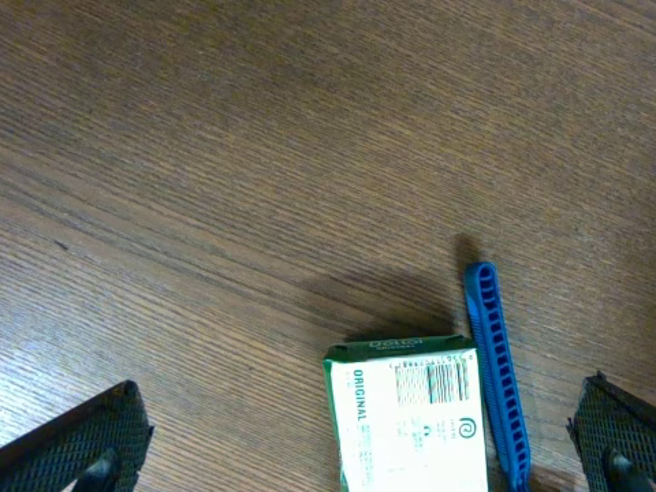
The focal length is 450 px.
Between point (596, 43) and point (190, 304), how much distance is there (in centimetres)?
19.8

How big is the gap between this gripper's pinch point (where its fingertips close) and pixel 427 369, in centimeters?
6.4

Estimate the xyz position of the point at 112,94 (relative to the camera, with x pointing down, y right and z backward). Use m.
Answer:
(-0.062, -0.088, -0.188)

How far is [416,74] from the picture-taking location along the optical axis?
0.178m

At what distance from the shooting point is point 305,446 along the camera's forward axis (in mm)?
184

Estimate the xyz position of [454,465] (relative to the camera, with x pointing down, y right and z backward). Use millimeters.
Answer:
(77, 44, -151)

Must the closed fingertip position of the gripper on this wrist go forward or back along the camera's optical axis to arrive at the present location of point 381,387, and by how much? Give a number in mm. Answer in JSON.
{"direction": "forward", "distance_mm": 58}

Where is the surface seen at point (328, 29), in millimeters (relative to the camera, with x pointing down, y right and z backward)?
(-88, 1, -181)

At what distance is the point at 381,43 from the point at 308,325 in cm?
11.9

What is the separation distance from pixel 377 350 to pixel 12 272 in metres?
0.153

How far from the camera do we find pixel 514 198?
0.175 meters

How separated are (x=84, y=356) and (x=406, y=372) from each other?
133 mm

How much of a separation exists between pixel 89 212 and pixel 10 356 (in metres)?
0.068

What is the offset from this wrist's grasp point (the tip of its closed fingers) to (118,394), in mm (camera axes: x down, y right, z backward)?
(-5, -48, 5)

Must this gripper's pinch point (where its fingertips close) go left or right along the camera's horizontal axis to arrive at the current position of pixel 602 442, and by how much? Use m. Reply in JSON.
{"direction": "right", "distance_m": 0.046}

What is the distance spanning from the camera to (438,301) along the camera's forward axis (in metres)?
0.179

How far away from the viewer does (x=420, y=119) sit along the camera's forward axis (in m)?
0.178

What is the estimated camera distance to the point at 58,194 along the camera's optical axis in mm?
190

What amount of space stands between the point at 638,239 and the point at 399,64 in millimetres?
122

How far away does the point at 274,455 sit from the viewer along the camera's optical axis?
7.28 inches

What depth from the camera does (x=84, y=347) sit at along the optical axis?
0.190 metres

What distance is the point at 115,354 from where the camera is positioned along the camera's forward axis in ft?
0.621
